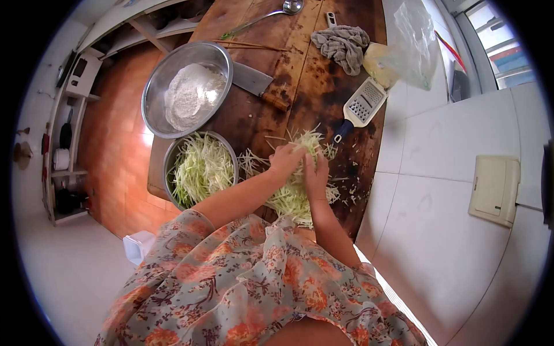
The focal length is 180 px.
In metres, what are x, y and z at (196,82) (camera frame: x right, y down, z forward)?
(-0.251, -0.283, 0.456)

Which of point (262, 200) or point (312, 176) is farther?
point (312, 176)

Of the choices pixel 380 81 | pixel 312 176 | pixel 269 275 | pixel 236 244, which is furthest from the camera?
pixel 380 81

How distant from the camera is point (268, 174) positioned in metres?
0.361

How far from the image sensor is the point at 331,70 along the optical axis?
0.483m

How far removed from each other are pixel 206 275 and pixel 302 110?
476 mm

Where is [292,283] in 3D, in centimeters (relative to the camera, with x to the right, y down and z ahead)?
(1.6, 11.6, 16.0)

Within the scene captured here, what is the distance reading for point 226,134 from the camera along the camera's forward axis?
0.499 meters

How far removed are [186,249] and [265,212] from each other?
32.4 centimetres

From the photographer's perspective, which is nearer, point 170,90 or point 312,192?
point 312,192

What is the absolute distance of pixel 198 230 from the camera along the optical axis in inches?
9.92

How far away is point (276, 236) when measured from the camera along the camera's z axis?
202 millimetres

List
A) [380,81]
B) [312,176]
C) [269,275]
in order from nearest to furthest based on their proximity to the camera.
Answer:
[269,275], [312,176], [380,81]

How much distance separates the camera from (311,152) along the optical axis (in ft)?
1.384

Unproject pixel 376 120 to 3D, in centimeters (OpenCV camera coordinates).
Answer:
(31.5, -17.3, 49.0)

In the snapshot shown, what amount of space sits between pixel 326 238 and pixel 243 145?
0.331m

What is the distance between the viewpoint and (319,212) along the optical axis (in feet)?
1.234

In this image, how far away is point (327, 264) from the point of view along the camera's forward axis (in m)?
0.203

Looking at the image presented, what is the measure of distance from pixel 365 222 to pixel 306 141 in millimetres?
314

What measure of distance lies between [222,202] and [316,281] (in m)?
0.203

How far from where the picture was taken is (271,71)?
0.491m

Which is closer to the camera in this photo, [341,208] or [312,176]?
[312,176]

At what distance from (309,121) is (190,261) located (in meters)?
0.456
